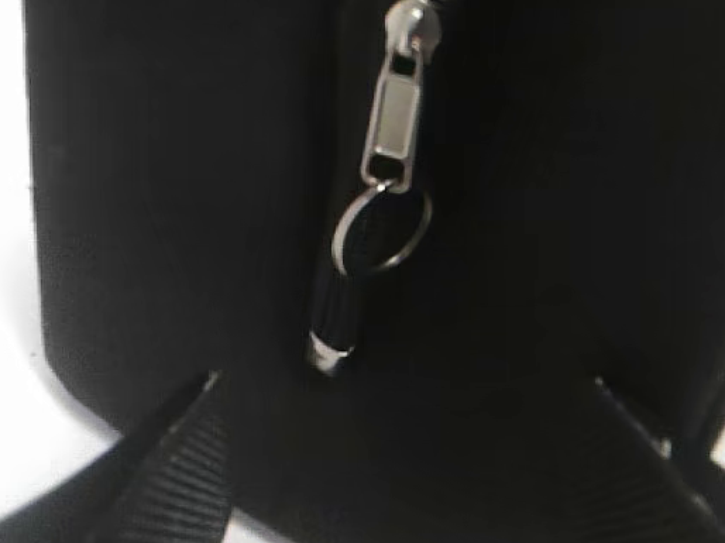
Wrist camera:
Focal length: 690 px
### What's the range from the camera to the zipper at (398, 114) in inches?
4.6 in.

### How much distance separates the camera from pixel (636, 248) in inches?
It's roughly 4.2 in from the lens.

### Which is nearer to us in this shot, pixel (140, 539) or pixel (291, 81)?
Going with pixel (140, 539).

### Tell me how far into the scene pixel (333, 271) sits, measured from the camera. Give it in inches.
The depth is 5.4 in.

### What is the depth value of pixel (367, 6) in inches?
Approximately 4.5 in.

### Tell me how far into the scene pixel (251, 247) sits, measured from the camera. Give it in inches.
5.8 in.

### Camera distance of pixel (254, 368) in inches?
Its depth is about 6.3 in.

